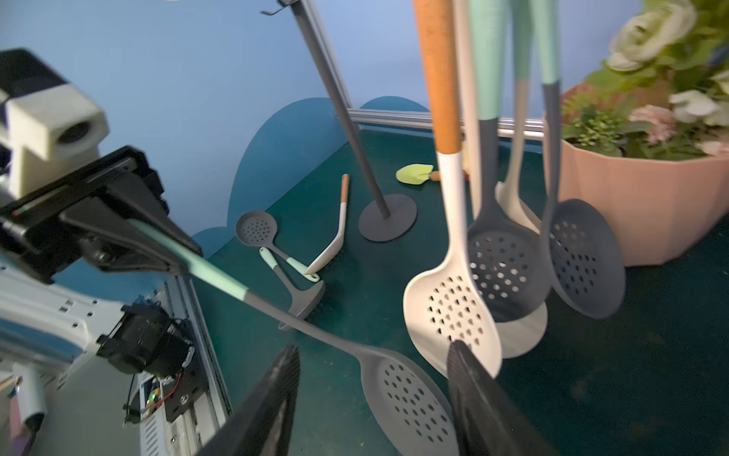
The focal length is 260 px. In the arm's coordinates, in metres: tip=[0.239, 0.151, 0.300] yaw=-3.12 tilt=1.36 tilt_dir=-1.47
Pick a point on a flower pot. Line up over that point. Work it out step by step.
Flower pot: at (661, 201)
Where the gripper would land: below the picture
Error right in the picture: about 0.263 m
Error up in the picture: about 0.170 m
Picture right, in the arm's axes = (cos(yaw), sin(yaw)) = (cos(-3.12), sin(-3.12)) = (-1.000, -0.022)
Picture up, in the arm's axes = (-sin(yaw), cos(yaw)) = (0.022, -1.000)
Move = error right * picture right + error up * picture up = 0.263 * (-1.000, -0.022) + 0.170 * (0.022, -1.000) = (-0.259, -0.176) m
Target = tip + move = (0.239, 0.151) + (-0.259, -0.176) = (-0.020, -0.025) m
Distance to move = sqrt((-0.259)^2 + (-0.176)^2) = 0.313 m
Lined up already (within 0.02 m)? 0.313 >= 0.02, so no
